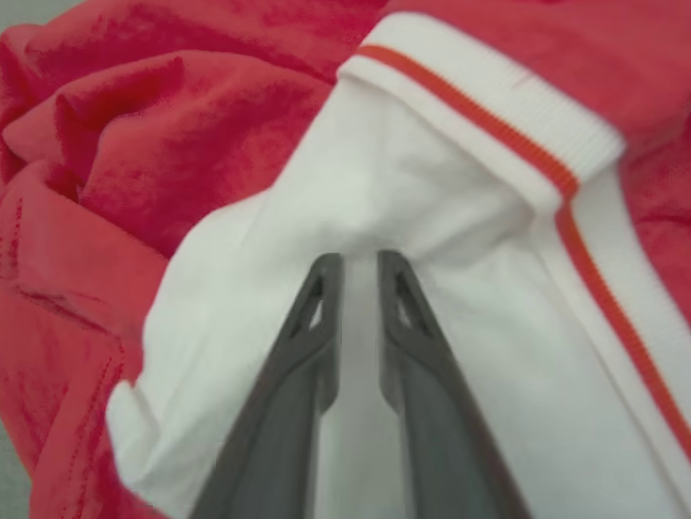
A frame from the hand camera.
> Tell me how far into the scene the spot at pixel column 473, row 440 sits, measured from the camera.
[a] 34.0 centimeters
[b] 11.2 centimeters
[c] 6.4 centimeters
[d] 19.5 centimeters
c
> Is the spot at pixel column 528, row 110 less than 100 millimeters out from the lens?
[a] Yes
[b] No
a
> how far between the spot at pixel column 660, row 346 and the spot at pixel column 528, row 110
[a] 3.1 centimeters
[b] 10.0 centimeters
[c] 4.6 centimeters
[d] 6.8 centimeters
c
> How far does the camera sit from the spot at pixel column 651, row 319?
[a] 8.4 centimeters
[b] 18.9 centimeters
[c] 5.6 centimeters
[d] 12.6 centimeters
a
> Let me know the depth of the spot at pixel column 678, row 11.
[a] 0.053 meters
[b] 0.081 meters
b
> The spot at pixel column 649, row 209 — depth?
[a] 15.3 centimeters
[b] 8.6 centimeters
b
